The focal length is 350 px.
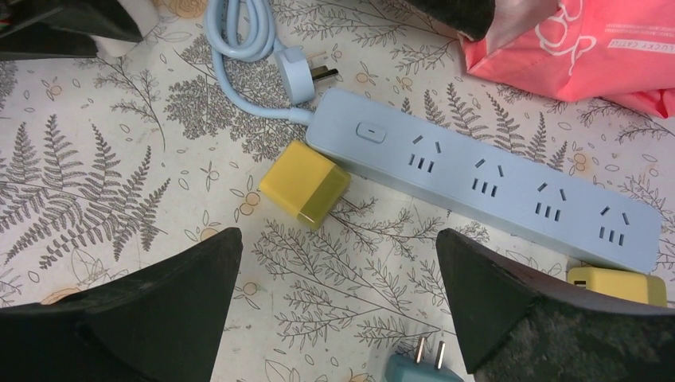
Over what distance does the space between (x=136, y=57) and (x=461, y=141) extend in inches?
9.41

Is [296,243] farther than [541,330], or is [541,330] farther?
[296,243]

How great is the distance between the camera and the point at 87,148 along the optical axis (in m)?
0.234

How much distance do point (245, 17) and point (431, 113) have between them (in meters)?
0.158

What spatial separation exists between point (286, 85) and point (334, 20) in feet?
0.254

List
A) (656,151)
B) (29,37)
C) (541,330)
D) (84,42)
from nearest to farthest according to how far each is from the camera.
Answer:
(541,330), (29,37), (84,42), (656,151)

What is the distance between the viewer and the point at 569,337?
64 mm

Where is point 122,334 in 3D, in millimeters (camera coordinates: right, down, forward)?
(-44, 29, 70)

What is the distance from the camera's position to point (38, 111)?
238 mm

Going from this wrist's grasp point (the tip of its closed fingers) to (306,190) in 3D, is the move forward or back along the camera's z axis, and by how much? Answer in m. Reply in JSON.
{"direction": "forward", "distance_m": 0.058}

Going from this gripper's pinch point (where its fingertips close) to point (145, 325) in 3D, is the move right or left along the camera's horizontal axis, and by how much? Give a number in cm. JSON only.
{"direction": "left", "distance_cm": 4.4}

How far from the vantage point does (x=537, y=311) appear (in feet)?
0.244

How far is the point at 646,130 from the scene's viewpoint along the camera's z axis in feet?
0.855

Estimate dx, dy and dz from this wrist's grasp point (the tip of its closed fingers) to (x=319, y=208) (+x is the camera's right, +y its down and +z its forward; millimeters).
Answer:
(-12, -10, 56)

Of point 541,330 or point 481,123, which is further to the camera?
point 481,123

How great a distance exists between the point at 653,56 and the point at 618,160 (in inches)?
2.83

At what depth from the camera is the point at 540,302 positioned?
0.243 ft

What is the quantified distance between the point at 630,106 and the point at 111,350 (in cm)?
32.9

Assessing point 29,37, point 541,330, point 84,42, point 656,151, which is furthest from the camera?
point 656,151

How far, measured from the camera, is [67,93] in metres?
0.242

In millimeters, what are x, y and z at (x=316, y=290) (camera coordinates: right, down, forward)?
(-16, 61, 221)

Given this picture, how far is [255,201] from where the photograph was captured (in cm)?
23.2

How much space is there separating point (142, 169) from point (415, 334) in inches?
8.33

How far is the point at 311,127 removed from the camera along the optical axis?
0.709 feet

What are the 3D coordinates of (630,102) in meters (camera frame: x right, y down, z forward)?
(0.210, -0.067, 0.246)

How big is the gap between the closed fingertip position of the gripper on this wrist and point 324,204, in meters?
0.059

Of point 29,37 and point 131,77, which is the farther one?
point 131,77
